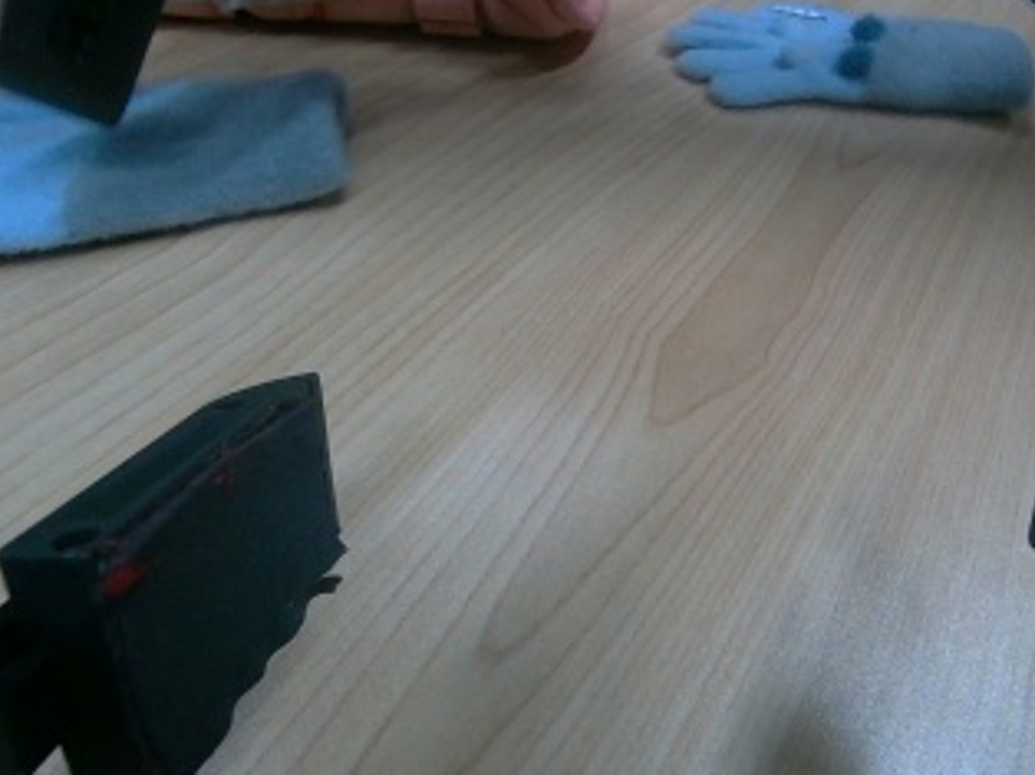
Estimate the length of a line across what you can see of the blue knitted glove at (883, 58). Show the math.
True size ≈ 12.8 cm
Opposite edges: (676, 53), (1029, 63)
Size in the image = sqrt((1029 - 676)^2 + (63 - 53)^2) = 353 px
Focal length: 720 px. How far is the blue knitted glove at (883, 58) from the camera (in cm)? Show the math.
Distance from the camera = focal length * true size / size in the image = 720 * 12.8 / 353 = 26.1 cm
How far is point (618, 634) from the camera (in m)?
0.12
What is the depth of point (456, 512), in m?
0.13
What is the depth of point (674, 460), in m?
0.14
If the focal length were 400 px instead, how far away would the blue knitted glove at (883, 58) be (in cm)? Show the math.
Distance from the camera = focal length * true size / size in the image = 400 * 12.8 / 353 = 14.5 cm
